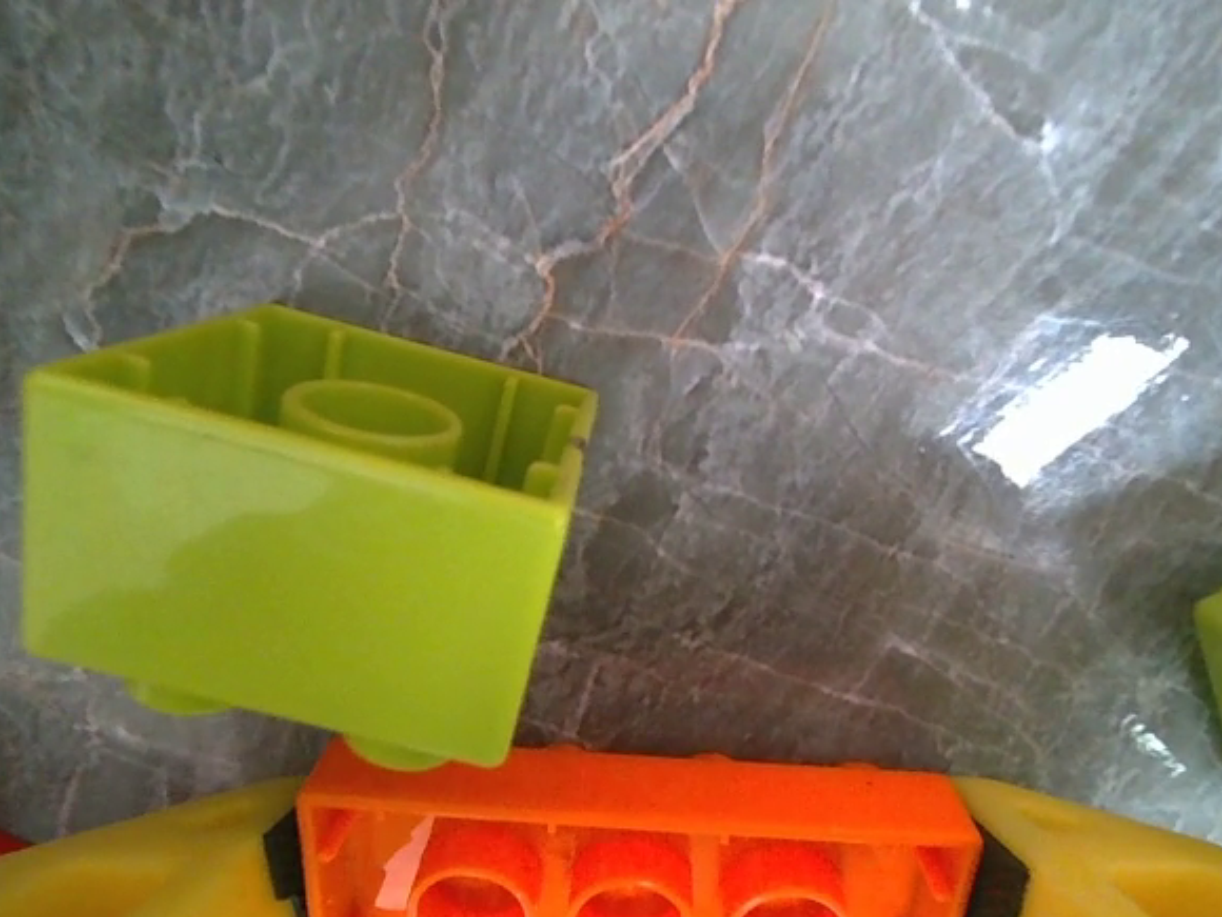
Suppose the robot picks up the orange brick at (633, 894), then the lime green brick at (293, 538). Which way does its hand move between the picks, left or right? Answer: Left
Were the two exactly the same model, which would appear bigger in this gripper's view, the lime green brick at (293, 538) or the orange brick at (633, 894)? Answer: The lime green brick
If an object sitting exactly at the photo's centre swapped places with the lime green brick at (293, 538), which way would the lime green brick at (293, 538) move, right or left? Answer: Right
